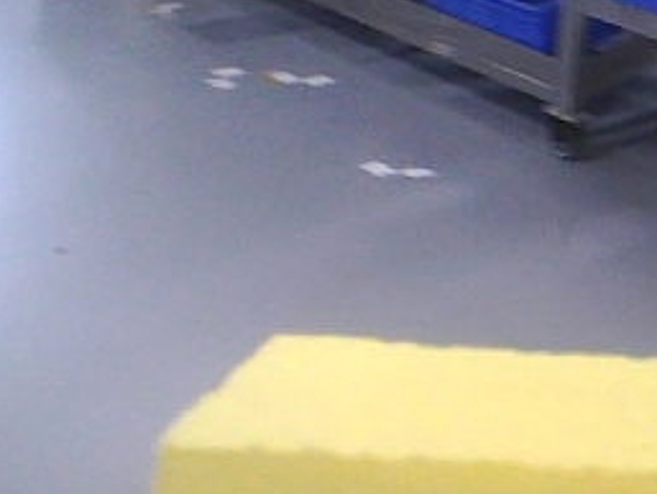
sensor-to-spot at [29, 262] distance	2.3 m
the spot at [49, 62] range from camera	3.1 m
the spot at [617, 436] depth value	0.1 m
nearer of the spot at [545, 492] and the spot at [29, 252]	the spot at [545, 492]
